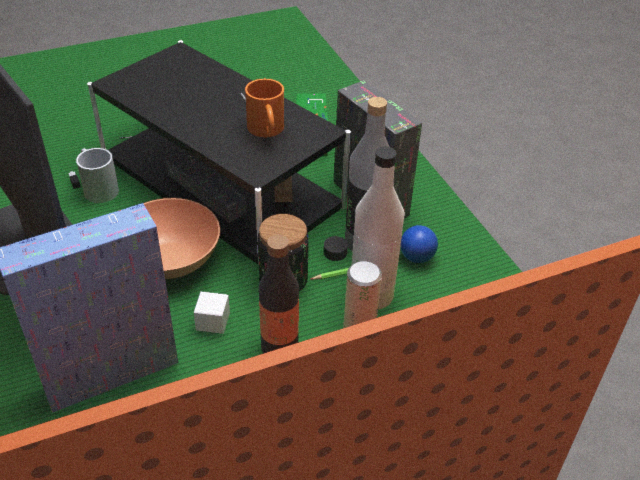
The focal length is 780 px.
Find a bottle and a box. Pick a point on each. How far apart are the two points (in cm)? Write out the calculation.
Bottle: pixel (278, 298), depth ≈ 113.5 cm
Box: pixel (92, 304), depth ≈ 105.6 cm
Gap in the image plane ≈ 24.7 cm
Depth gap = 113.5 − 105.6 = 7.9 cm
Total distance = √(gap in the image plane² + depth gap²) = √(24.7² + 7.9²) = 25.9 cm
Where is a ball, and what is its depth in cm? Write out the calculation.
Pixel: (419, 244)
Opposite edges: (419, 225), (419, 262)
Span in pixels = 262 − 225 = 37 px
Real span ≈ 6.5 cm
Distance = focal length × real span ÷ span in pixels = 780 × 6.5 ÷ 37 = 137.0 cm
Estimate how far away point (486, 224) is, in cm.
248.7
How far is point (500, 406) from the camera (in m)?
1.188
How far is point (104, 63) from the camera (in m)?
1.868
